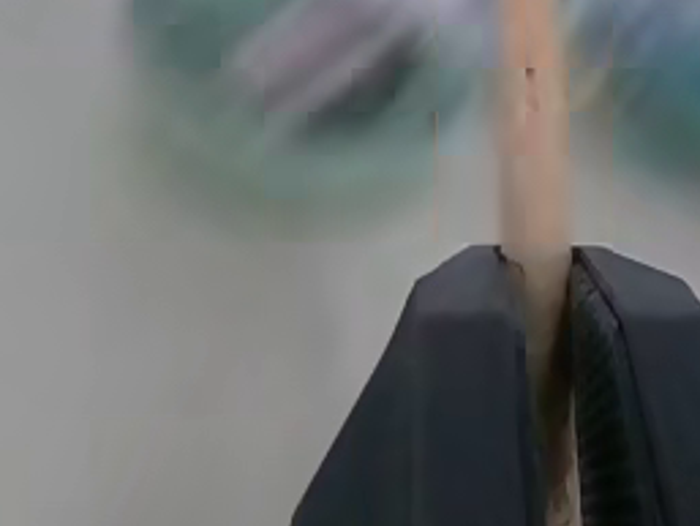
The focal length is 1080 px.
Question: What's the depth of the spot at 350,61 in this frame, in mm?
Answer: 404

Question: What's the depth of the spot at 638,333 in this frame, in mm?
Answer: 75

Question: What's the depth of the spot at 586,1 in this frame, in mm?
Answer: 466

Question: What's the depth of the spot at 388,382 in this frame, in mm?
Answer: 73

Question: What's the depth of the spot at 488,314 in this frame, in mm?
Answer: 77

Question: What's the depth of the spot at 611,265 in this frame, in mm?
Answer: 90

